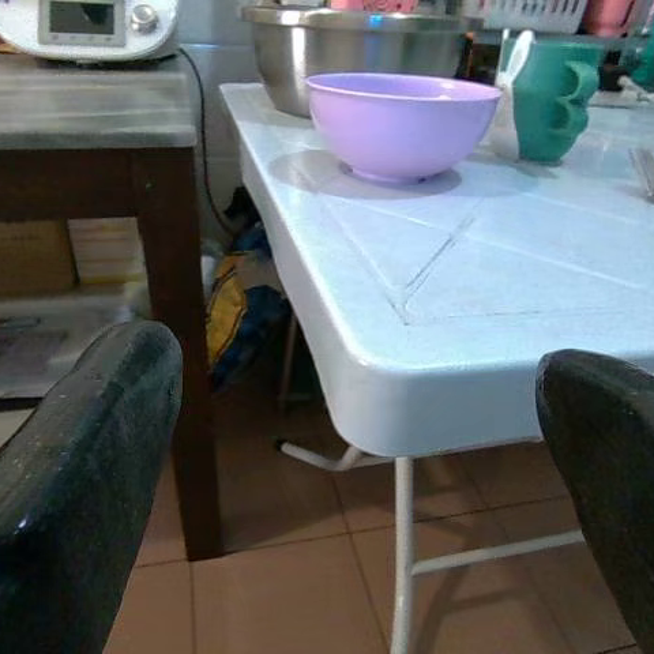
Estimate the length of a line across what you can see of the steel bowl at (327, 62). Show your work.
True span ≈ 22.7 cm
Edge pixels: (256, 59), (457, 68)
Span in pixels = √((457 - 256)² + (68 - 59)²) = 201 px
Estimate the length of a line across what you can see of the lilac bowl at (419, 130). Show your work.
True span ≈ 12.4 cm
Edge pixels: (313, 122), (483, 135)
Span in pixels = √((483 - 313)² + (135 - 122)²) = 170 px
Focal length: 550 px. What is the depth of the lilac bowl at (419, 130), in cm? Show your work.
Depth = focal length · true span / span in pixels = 550 · 12.4 / 170 = 40.1 cm
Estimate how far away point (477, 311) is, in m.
0.251
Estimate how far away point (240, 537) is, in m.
0.991
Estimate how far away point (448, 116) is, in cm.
36.5
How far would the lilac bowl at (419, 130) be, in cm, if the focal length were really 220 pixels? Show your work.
Depth = focal length · true span / span in pixels = 220 · 12.4 / 170 = 16.0 cm
